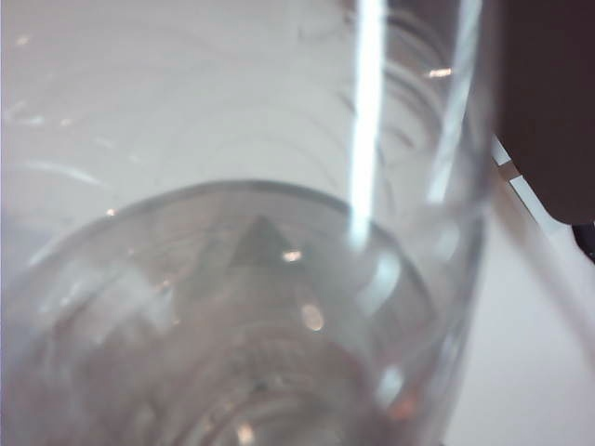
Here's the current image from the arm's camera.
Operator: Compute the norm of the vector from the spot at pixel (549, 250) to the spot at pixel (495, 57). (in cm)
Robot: 26.5 cm
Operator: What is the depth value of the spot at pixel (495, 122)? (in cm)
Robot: 51.7 cm
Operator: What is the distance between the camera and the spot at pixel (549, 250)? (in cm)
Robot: 56.7 cm
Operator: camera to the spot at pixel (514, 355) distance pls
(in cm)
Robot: 37.7 cm
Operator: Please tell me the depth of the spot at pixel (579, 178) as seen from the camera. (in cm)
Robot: 50.0 cm
